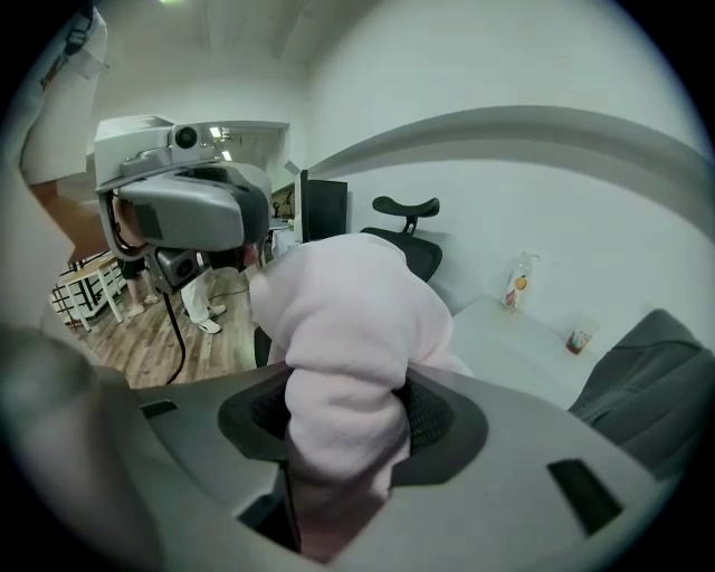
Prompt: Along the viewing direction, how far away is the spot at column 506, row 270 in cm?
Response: It's about 56.5 centimeters away.

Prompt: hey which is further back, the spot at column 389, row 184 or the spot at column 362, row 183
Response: the spot at column 362, row 183

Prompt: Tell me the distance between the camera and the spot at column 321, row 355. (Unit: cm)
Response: Roughly 7.7 centimeters from the viewpoint.

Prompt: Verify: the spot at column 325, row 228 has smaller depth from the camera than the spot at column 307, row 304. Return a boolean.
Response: false

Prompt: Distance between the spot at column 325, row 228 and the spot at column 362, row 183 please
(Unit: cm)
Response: The distance is about 48.0 centimeters.

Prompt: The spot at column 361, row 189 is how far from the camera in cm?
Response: 127.4 centimeters.

